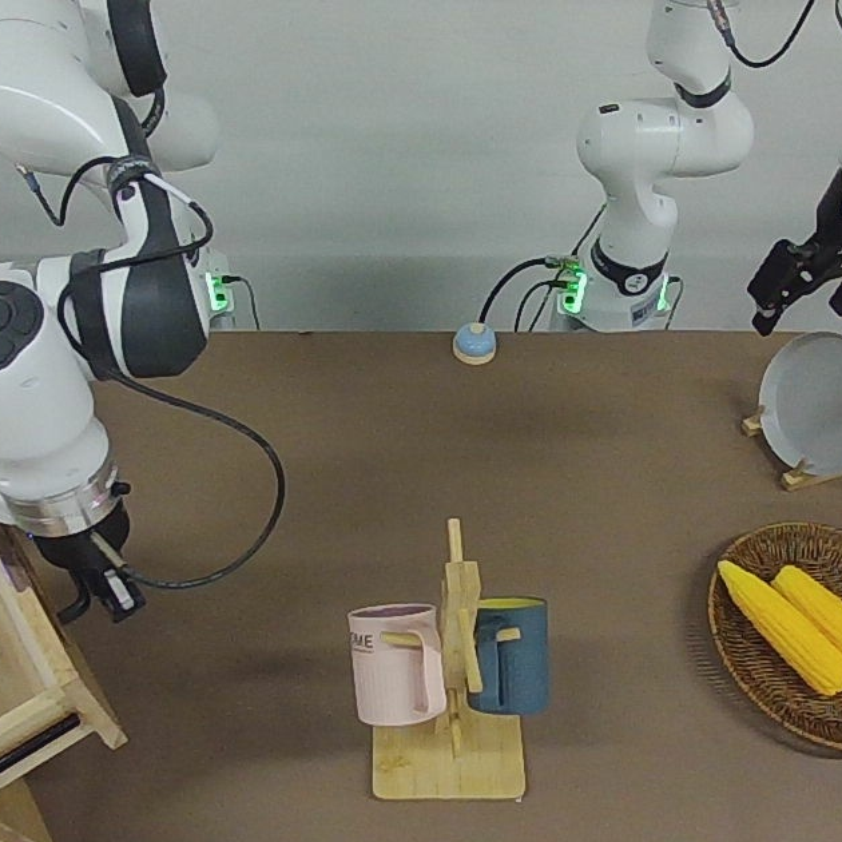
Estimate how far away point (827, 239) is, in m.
0.69
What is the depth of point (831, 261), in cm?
71.7
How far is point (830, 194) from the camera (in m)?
0.69
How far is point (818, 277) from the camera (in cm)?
72.4
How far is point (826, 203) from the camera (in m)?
0.69
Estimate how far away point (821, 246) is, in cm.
70.3
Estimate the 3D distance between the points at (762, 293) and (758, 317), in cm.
3.8
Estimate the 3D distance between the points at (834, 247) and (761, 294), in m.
0.07
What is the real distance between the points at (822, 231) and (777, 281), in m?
0.05
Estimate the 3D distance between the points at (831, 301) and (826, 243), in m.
0.13
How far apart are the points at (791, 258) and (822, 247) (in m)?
0.03
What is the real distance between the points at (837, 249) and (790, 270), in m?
0.04
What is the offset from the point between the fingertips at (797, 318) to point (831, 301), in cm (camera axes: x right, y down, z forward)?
3.9, -1.9, 1.0
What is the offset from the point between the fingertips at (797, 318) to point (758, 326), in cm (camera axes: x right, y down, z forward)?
-4.9, 1.3, -2.5
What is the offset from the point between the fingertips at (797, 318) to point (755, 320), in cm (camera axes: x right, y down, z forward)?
-5.2, 0.6, -2.6
